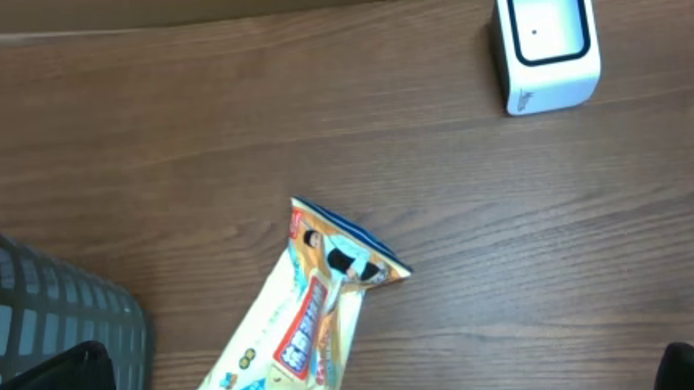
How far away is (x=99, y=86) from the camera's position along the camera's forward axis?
628mm

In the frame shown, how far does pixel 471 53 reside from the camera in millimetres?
572

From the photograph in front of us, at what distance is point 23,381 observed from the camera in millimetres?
79

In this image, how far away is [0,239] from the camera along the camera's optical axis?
327 millimetres

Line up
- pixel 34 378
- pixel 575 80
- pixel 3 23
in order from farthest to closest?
pixel 3 23
pixel 575 80
pixel 34 378

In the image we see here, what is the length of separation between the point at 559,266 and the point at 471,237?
0.088 m

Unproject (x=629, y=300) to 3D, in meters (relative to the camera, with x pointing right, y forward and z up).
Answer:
(0.269, 0.476, -0.100)

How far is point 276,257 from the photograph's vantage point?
0.537 metres

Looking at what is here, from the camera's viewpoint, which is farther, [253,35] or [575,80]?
[253,35]

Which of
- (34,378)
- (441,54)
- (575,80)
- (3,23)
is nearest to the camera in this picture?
(34,378)

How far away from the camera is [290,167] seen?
564mm

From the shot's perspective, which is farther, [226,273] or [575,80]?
[226,273]

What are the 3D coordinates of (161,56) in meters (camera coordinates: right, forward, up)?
(-0.221, 0.628, 0.166)

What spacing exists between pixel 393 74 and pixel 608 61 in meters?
0.236

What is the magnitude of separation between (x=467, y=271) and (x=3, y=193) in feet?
1.712

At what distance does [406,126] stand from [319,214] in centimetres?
14.1

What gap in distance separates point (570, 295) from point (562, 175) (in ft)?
0.397

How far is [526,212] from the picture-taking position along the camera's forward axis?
0.514 m

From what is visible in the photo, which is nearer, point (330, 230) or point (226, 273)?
point (330, 230)

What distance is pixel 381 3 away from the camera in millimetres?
607

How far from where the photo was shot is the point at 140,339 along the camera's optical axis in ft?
1.586

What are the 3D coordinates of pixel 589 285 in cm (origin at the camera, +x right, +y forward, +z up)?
(23.4, 48.5, -8.7)

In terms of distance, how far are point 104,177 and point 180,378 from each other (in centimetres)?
23.9
